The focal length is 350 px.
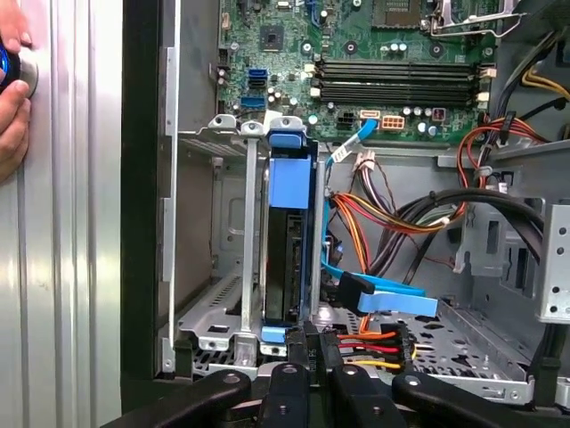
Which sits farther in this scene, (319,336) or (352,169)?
(352,169)

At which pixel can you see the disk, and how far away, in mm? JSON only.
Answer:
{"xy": [287, 259], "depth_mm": 195}

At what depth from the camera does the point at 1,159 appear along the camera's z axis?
34.2cm

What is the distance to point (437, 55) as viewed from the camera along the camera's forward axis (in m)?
0.307

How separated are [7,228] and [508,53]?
1.702 ft

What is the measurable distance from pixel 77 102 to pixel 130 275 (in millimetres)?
262

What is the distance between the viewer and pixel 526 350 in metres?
0.237

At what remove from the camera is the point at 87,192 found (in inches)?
14.17

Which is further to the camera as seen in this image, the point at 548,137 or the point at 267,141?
the point at 548,137

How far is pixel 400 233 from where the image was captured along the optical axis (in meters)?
0.281

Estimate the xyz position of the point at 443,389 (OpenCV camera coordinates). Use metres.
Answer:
(0.047, 0.050, 0.103)

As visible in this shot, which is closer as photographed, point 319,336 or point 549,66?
point 319,336

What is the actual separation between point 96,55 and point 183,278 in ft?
0.839

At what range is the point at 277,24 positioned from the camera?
31.6cm

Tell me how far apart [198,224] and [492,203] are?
0.223 meters

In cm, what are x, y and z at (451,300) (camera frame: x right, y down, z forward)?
(16.0, 7.9, 33.6)

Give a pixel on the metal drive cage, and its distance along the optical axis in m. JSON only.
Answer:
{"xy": [223, 267], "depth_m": 0.351}

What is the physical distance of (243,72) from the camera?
0.321 meters

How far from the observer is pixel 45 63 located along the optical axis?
35.3 centimetres
